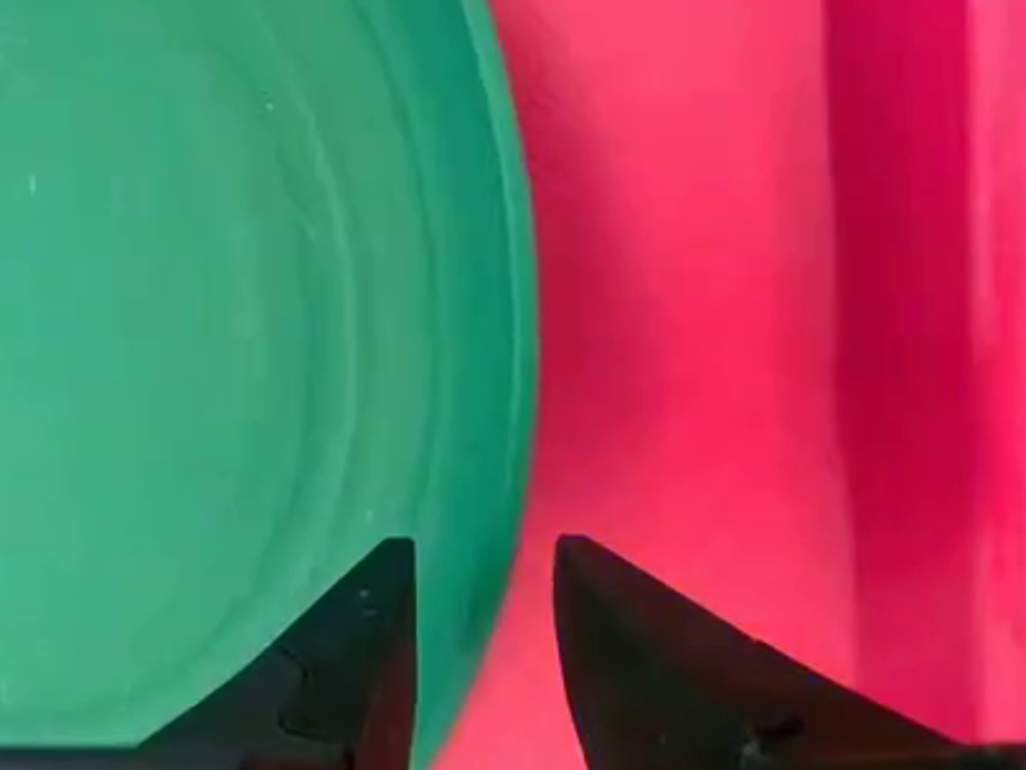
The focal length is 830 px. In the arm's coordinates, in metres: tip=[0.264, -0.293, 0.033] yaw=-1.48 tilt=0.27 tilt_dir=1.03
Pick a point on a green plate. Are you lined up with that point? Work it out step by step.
Green plate: at (64, 344)
Spot straight below the gripper: (504, 529)
Error right in the picture ≈ -0.085 m
Error up in the picture ≈ 0.028 m
Picture right, in the arm's axes = (cos(yaw), sin(yaw)) = (cos(-1.48), sin(-1.48)) = (0.091, -0.996)
Picture up, in the arm's axes = (-sin(yaw), cos(yaw)) = (0.996, 0.091)
Move = error right * picture right + error up * picture up = -0.085 * (0.091, -0.996) + 0.028 * (0.996, 0.091) = (0.020, 0.087) m
Target = tip + move = (0.264, -0.293) + (0.020, 0.087) = (0.284, -0.206) m
Length of the move = sqrt(0.020^2 + 0.087^2) = 0.089 m
Lined up (within 0.02 m)? 0.089 >= 0.02, so no
